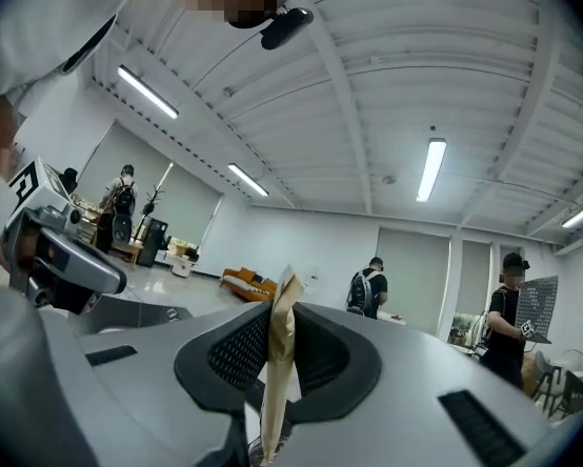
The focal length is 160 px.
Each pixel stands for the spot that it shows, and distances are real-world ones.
The straight-line distance between the point at column 262, row 273 and the point at column 343, row 256 is 7.3 ft.
The point at column 343, row 256 appears at a camera distance of 11.8 ft.
Between the point at column 235, row 195 and the point at column 246, row 95, the distance is 11.4 ft.
Of the point at column 321, row 174 and the point at column 262, row 273, the one farther from the camera is the point at column 262, row 273.
The actual distance between the point at column 159, row 165 and the point at column 321, row 174 is close to 12.6 ft.
The camera is separated from the point at column 246, row 95 by 5.2 ft.
When the point at column 235, row 195 and the point at column 159, row 165 are compared by distance to the camera, the closer is the point at column 159, row 165.
Seen from the camera, the point at column 216, row 234 lies at a depth of 14.9 ft.
